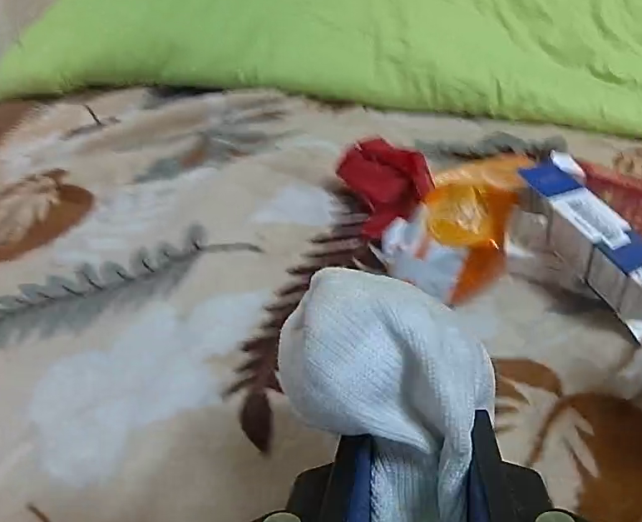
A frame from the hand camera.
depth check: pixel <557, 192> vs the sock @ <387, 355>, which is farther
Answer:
Pixel <557, 192> sits farther back.
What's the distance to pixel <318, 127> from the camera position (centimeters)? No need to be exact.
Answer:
I'd say 47 cm.
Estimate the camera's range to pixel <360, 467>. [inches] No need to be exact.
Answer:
That's 4 in.
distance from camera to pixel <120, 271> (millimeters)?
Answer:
Somewhere near 305 mm.
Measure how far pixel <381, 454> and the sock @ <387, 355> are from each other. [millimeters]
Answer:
roughly 22 mm
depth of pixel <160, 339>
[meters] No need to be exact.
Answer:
0.25 m or so.
